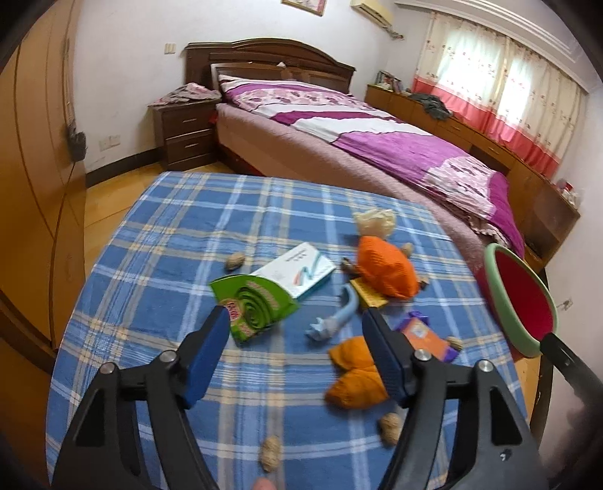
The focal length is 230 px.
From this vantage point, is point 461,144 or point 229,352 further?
point 461,144

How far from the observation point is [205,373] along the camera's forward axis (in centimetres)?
7.3

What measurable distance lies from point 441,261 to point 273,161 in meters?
1.035

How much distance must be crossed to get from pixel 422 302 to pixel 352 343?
0.135 m

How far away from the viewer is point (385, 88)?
2.660 m

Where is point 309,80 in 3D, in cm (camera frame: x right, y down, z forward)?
(11.4, -180.9, 199.6)

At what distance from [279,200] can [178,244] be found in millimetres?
177

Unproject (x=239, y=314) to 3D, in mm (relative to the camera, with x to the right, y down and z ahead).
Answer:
(-54, 60, 203)

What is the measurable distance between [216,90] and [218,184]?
1.569m

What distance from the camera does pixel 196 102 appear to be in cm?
124.1

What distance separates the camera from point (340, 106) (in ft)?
5.760

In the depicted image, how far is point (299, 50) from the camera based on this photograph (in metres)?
1.699

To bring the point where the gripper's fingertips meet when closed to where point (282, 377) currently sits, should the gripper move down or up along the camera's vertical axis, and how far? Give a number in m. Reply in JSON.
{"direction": "down", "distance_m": 0.075}

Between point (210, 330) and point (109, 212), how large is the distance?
1.558 metres

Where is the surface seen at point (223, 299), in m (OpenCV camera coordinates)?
(-0.067, 0.044, 0.195)

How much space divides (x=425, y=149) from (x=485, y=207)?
708 mm

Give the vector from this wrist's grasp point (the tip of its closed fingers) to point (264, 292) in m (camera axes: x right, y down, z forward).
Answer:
(-0.031, 0.004, 0.073)

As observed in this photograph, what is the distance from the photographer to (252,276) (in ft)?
0.707

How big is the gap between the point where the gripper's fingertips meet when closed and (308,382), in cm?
9.4

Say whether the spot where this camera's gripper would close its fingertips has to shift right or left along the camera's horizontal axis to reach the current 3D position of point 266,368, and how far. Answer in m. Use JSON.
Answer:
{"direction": "left", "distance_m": 0.028}

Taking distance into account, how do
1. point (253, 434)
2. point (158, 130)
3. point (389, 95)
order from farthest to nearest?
point (389, 95), point (158, 130), point (253, 434)

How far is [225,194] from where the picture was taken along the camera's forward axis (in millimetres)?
357

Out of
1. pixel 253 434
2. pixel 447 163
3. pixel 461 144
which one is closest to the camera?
pixel 253 434

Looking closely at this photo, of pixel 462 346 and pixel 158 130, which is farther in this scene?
pixel 158 130

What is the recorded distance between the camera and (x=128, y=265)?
22.5 cm

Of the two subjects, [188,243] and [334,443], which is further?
[188,243]

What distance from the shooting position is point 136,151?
1397mm
